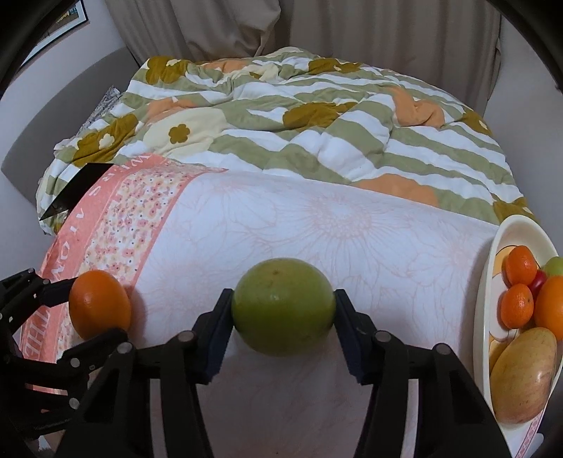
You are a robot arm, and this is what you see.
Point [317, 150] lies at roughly 0.39 m from the camera.
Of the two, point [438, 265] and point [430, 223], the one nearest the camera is point [438, 265].
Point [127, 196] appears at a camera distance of 0.20 m.
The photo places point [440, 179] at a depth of 0.35 m.
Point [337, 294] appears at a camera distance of 0.11 m.
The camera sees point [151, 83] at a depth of 0.63 m.
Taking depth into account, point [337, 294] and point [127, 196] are 0.24 m apart.
